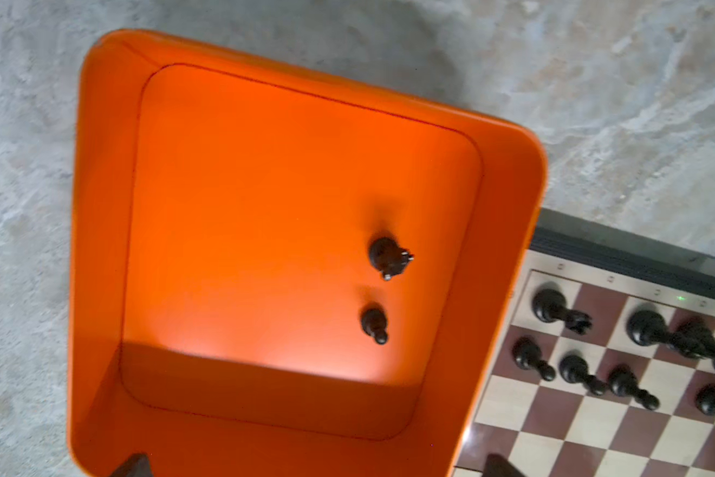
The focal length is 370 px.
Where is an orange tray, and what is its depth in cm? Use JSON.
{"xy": [252, 165], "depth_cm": 19.3}
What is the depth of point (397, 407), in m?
0.233
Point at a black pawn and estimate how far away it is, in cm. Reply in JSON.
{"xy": [526, 353], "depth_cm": 20.9}
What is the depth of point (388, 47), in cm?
18.6
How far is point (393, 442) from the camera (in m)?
0.234
